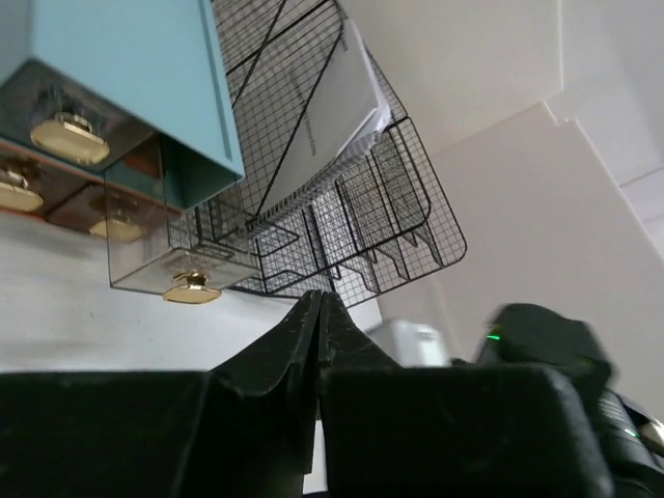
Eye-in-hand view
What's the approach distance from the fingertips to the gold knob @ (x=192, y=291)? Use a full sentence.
To be level with the gold knob @ (x=192, y=291), the gripper must still advance 7.1 cm.

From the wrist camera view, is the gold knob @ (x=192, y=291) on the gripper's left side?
yep

